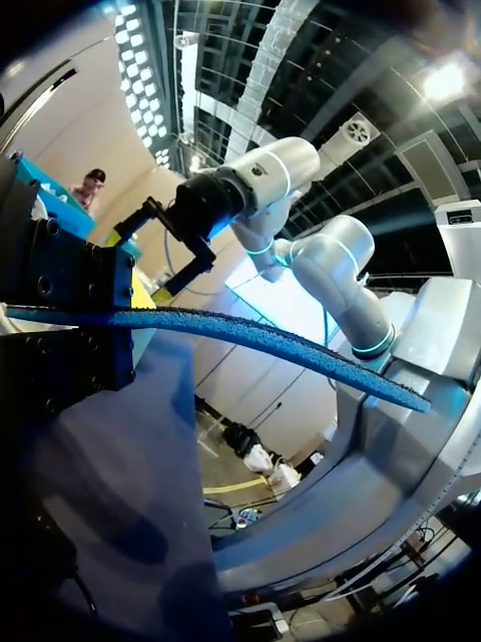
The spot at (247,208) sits 0.9 feet from the camera.
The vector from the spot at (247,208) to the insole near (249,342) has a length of 0.9 feet.
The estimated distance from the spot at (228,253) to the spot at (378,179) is 11.8 feet.
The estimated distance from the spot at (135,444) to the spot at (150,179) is 9.9 feet.
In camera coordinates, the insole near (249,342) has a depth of 0.2 feet.
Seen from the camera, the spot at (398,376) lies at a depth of 1.0 feet.
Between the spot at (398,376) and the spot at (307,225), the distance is 18.8 feet.
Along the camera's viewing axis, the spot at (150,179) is 7.2 feet out.
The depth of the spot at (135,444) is 0.8 feet.
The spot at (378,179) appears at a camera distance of 9.1 feet.
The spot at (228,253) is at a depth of 7.4 feet.
